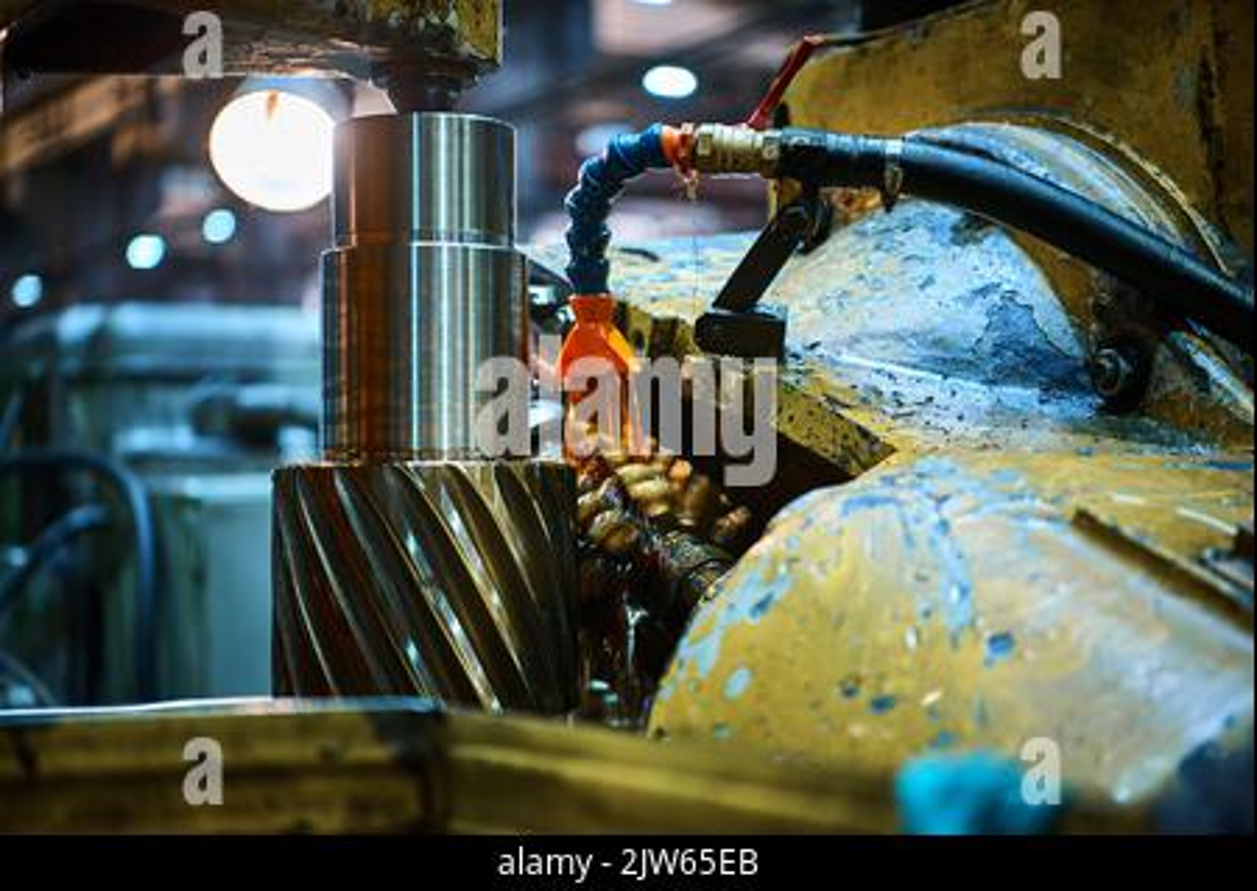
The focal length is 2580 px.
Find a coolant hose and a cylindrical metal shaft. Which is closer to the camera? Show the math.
Coolant hose: at (593, 249), depth ≈ 170.7 cm
Cylindrical metal shaft: at (414, 451), depth ≈ 154.9 cm
Compare the depths: 154.9 < 170.7
Answer: cylindrical metal shaft
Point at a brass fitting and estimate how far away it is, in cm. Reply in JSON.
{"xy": [736, 149], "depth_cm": 152.9}
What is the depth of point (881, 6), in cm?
211.3
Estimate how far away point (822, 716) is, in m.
1.252
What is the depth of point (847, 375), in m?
1.589
